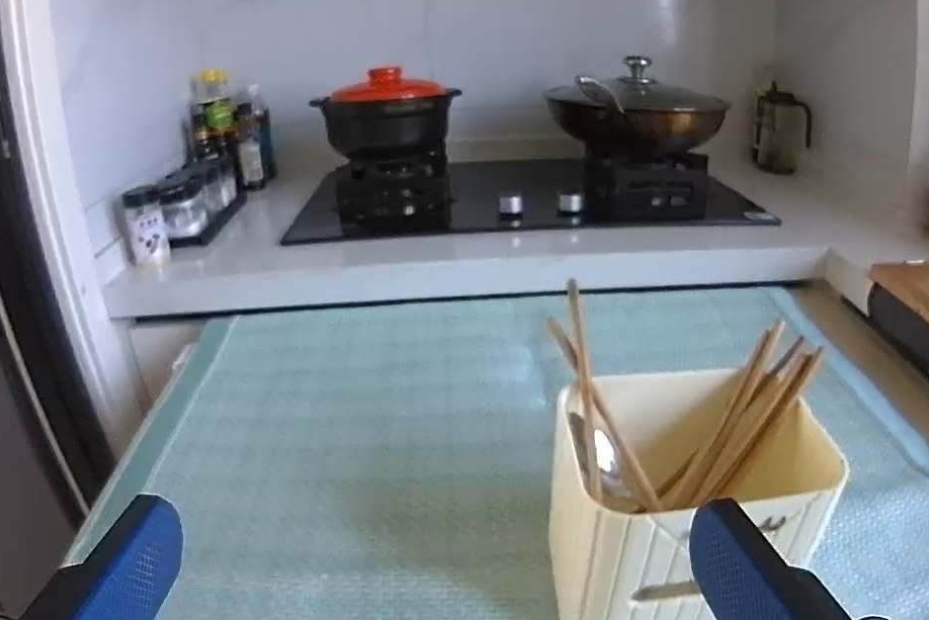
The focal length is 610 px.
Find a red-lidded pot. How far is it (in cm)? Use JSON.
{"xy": [384, 117], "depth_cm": 88.1}
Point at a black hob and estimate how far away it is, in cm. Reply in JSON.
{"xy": [417, 197], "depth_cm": 93.6}
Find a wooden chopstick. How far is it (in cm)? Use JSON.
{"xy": [626, 456], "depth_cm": 36.2}
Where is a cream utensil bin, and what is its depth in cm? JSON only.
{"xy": [621, 568], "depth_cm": 28.7}
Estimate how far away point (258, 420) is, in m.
0.564
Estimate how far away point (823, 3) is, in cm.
87.5
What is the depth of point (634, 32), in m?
1.109
